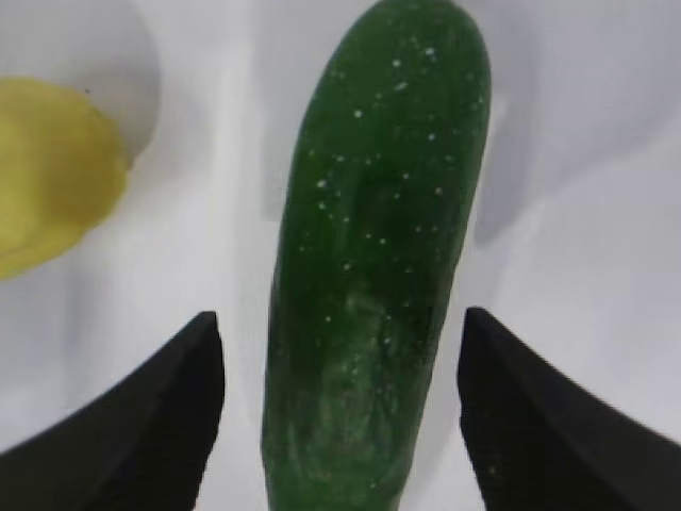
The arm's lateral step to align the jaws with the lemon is 6.4 cm left.
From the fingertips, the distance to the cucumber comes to 2.2 cm.
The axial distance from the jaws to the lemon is 1.4 cm.
